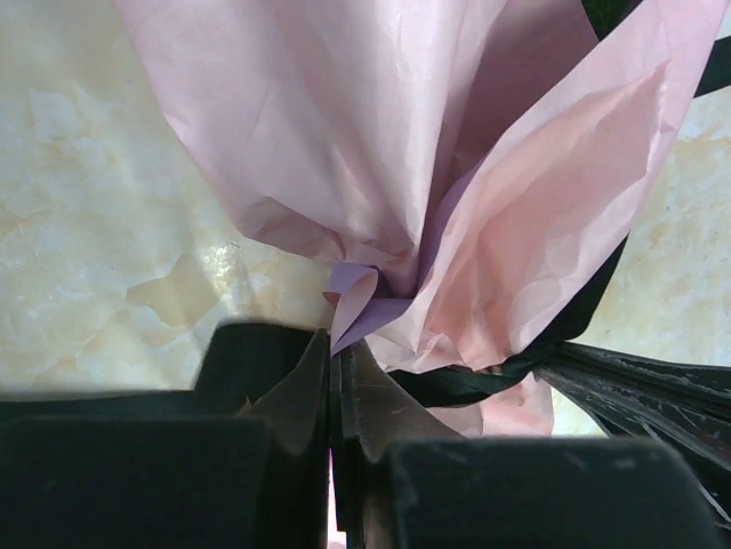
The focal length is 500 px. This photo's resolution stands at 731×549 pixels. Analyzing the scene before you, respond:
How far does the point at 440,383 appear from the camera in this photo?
0.577 feet

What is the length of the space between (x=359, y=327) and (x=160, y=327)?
117 mm

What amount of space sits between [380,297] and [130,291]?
0.116 metres

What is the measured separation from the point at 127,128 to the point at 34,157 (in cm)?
3.3

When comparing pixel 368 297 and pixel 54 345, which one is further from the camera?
pixel 54 345

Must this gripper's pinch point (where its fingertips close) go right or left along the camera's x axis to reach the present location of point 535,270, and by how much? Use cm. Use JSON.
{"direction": "right", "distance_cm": 5.8}

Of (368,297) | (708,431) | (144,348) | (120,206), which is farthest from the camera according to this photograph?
(144,348)

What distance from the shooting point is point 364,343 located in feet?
0.422

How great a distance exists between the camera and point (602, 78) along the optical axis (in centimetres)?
12.2

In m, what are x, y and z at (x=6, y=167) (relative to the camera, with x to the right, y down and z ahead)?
(-0.124, -0.037, 0.162)

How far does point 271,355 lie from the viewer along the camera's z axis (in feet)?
0.750

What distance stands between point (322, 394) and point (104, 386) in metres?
0.155

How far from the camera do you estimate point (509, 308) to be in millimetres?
155

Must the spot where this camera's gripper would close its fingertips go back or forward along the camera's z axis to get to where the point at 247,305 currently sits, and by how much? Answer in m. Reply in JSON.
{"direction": "forward", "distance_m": 0.066}

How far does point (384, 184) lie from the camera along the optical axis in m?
0.119

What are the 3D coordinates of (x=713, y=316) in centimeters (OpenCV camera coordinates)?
(23.2, 2.8, 34.0)

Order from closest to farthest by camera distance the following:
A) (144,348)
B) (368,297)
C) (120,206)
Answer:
(368,297) < (120,206) < (144,348)

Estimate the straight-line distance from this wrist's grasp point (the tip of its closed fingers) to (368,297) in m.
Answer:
0.024

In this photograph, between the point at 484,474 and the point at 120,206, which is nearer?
the point at 484,474

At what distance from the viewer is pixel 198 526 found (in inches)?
1.14

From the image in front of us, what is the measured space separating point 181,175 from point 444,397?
128mm

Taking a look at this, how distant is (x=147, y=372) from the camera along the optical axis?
0.210m

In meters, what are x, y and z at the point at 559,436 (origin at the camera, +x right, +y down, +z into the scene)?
(0.013, 0.011, 0.034)

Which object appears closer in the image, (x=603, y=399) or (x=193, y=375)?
(x=603, y=399)

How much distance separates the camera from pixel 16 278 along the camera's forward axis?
0.176 metres

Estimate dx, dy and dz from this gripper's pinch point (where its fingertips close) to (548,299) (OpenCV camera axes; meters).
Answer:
(0.062, -0.012, 0.000)

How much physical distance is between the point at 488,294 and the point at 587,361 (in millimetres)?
57
